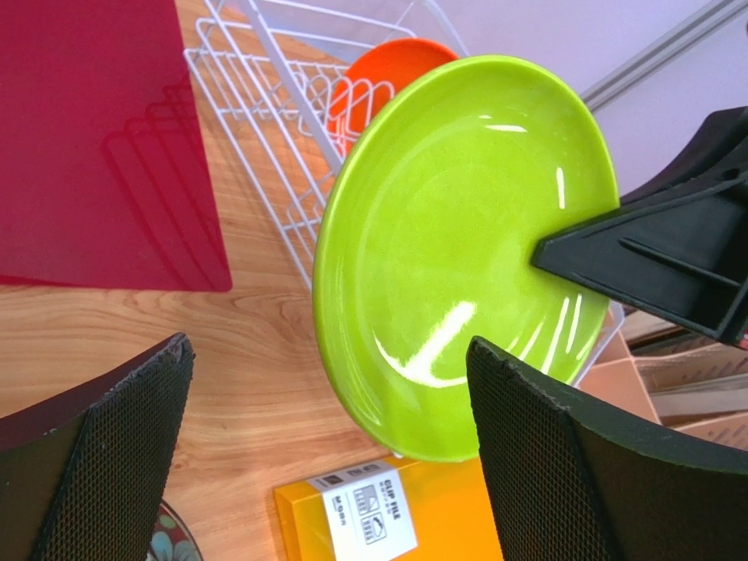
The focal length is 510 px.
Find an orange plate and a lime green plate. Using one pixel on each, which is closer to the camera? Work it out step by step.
Orange plate: at (407, 57), depth ≈ 46.6 cm
Lime green plate: at (476, 172), depth ≈ 19.2 cm
Compare the depths: 19.2 < 46.6
Answer: lime green plate
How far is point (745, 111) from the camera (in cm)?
22.3
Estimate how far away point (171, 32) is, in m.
0.442
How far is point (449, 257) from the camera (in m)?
0.196
